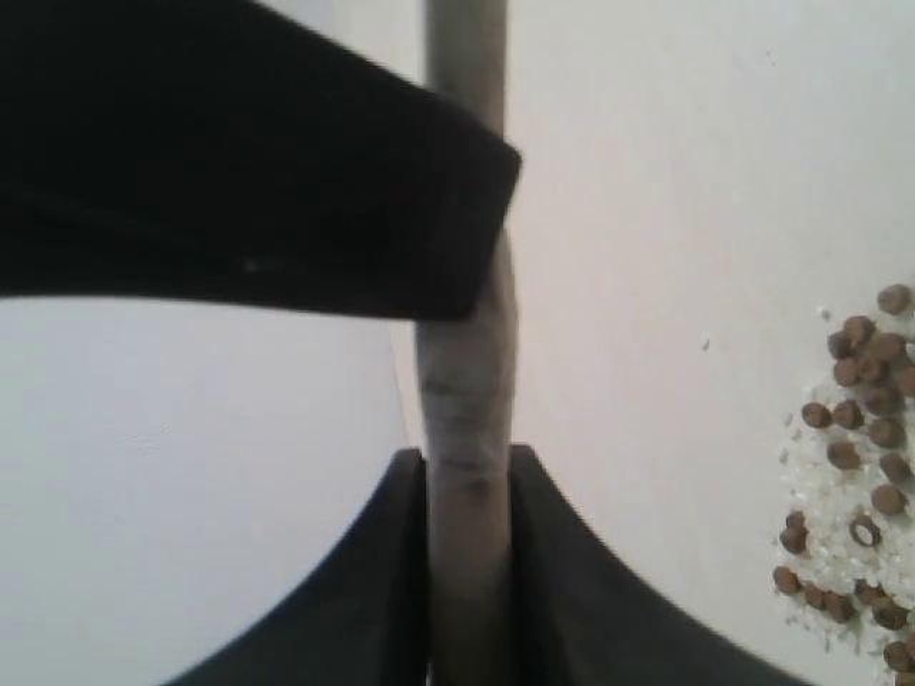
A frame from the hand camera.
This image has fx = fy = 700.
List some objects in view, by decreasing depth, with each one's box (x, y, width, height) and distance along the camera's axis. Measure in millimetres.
1. brown pellet: [772, 566, 30, 29]; 207 mm
2. brown pellet: [779, 527, 29, 28]; 205 mm
3. brown pellet: [801, 403, 31, 26]; 198 mm
4. brown pellet: [803, 585, 22, 25]; 198 mm
5. brown pellet: [826, 440, 35, 30]; 191 mm
6. brown pellet: [825, 593, 30, 32]; 189 mm
7. brown pellet: [832, 400, 32, 30]; 189 mm
8. brown pellet: [834, 357, 25, 30]; 189 mm
9. brown pellet: [842, 316, 33, 36]; 186 mm
10. brown pellet: [849, 514, 33, 33]; 185 mm
11. brown pellet: [856, 356, 33, 27]; 183 mm
12. brown pellet: [868, 419, 37, 30]; 182 mm
13. brown pellet: [864, 387, 40, 30]; 181 mm
14. brown pellet: [871, 484, 35, 32]; 180 mm
15. brown pellet: [879, 453, 33, 31]; 179 mm
16. brown pellet: [872, 597, 36, 33]; 179 mm
17. brown pellet: [866, 333, 40, 30]; 179 mm
18. brown pellet: [876, 284, 36, 32]; 178 mm

